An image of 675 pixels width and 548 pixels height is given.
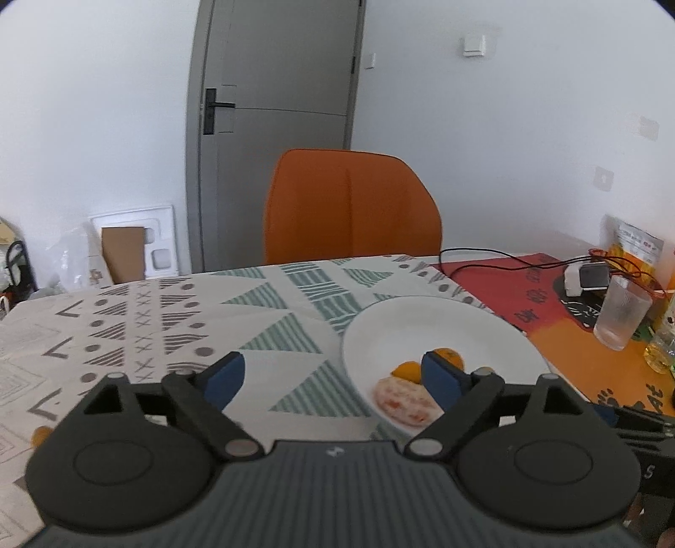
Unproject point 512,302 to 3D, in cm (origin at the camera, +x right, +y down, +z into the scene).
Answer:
(28.0, 3.0, 44.3)

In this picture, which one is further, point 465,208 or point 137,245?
point 137,245

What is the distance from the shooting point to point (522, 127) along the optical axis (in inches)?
28.33

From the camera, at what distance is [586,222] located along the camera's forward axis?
0.60m

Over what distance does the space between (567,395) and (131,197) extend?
166.6 centimetres

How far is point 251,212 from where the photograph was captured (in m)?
1.58

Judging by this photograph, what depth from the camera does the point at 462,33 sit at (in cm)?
79.9

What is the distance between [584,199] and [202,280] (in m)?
0.86

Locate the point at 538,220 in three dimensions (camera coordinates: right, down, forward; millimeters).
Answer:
(568, -177, 740)

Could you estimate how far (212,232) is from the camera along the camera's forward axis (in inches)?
60.36

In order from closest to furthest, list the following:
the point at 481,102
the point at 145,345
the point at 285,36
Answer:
the point at 145,345, the point at 481,102, the point at 285,36

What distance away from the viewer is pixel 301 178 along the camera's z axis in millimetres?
670

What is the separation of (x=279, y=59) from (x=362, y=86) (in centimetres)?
46.5

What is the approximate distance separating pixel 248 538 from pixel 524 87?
3.431 ft

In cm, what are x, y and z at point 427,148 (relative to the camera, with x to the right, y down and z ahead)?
(35.9, -52.5, 111.6)

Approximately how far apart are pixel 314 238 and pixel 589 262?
0.61 metres

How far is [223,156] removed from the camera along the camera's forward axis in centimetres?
138.9

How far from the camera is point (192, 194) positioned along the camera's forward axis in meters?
1.40

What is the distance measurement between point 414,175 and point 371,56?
102.7 cm

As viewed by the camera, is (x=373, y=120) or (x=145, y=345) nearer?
(x=145, y=345)

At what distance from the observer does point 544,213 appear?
2.357 ft

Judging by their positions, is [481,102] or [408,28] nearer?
[481,102]

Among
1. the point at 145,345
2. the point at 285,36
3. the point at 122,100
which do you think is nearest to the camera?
the point at 145,345
